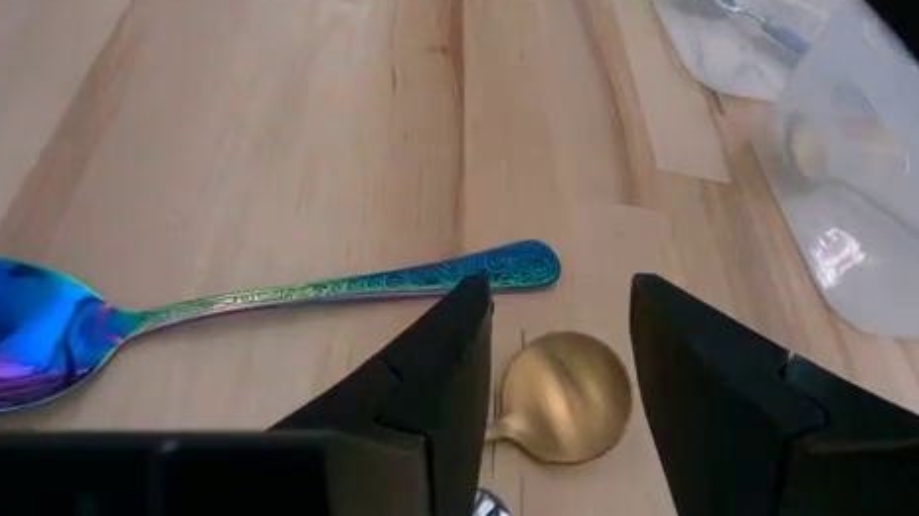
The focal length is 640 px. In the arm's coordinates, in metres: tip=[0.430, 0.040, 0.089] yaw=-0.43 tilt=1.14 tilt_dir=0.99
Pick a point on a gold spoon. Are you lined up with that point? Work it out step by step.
Gold spoon: at (564, 388)
Where the gripper would land if lowered vertically: (430, 489)
Offset right in the image ≈ 0.034 m
Offset up in the image ≈ 0.028 m
Image right, in the arm's axes = (cos(yaw), sin(yaw)) = (cos(-0.43), sin(-0.43)) = (0.909, -0.417)
Image up, in the arm's axes = (-sin(yaw), cos(yaw)) = (0.417, 0.909)
Move = offset right × image right + offset up × image up = 0.034 × (0.909, -0.417) + 0.028 × (0.417, 0.909) = (0.043, 0.011) m
New position = tip + move = (0.430, 0.040) + (0.043, 0.011) = (0.473, 0.051) m
Distance to move = √(0.043² + 0.011²) = 0.044 m
Lined up (within 0.02 m)? 0.044 ≥ 0.02, so no
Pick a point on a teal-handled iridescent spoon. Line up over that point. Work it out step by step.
Teal-handled iridescent spoon: at (2, 331)
Where the gripper would land if lowered vertically: (430, 489)
Offset right in the image ≈ -0.109 m
Offset up in the image ≈ 0.015 m
Image right, in the arm's axes = (cos(yaw), sin(yaw)) = (cos(-0.43), sin(-0.43)) = (0.909, -0.417)
Image up, in the arm's axes = (-sin(yaw), cos(yaw)) = (0.417, 0.909)
Move = offset right × image right + offset up × image up = -0.109 × (0.909, -0.417) + 0.015 × (0.417, 0.909) = (-0.093, 0.059) m
New position = tip + move = (0.430, 0.040) + (-0.093, 0.059) = (0.337, 0.099) m
Distance to move = √((-0.093)² + 0.059²) = 0.110 m
Lined up to begin with (within 0.02 m)? 0.110 ≥ 0.02, so no
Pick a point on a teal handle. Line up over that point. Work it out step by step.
Teal handle: at (520, 265)
Where the gripper would land if lowered vertically: (430, 489)
Offset right in the image ≈ 0.025 m
Offset up in the image ≈ 0.079 m
Image right, in the arm's axes = (cos(yaw), sin(yaw)) = (cos(-0.43), sin(-0.43)) = (0.909, -0.417)
Image up, in the arm's axes = (-sin(yaw), cos(yaw)) = (0.417, 0.909)
Move = offset right × image right + offset up × image up = 0.025 × (0.909, -0.417) + 0.079 × (0.417, 0.909) = (0.056, 0.061) m
New position = tip + move = (0.430, 0.040) + (0.056, 0.061) = (0.486, 0.101) m
Distance to move = √(0.056² + 0.061²) = 0.083 m
Lined up to begin with (within 0.02 m)? 0.083 ≥ 0.02, so no
